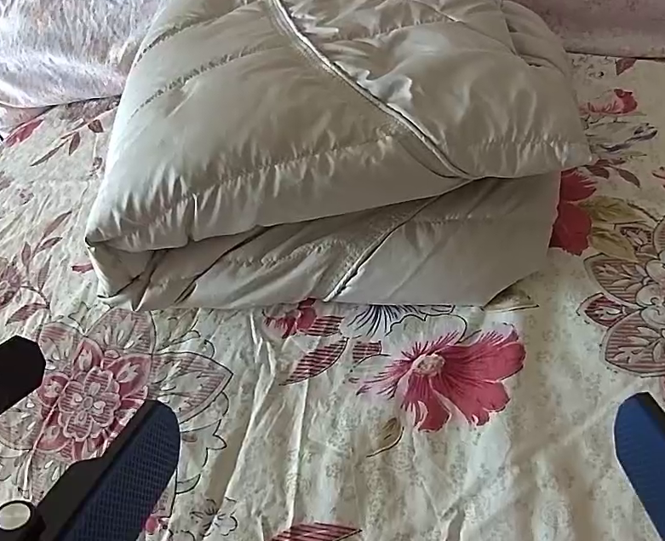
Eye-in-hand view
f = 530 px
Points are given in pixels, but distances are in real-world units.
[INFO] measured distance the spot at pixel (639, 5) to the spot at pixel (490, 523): 16.7 inches
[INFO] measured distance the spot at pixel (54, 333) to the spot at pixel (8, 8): 20.8 inches
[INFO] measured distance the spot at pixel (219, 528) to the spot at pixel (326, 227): 6.3 inches
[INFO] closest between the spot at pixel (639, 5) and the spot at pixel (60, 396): The spot at pixel (60, 396)
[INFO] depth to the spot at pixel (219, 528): 8.9 inches
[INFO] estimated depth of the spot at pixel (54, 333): 13.7 inches
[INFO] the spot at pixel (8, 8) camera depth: 22.4 inches
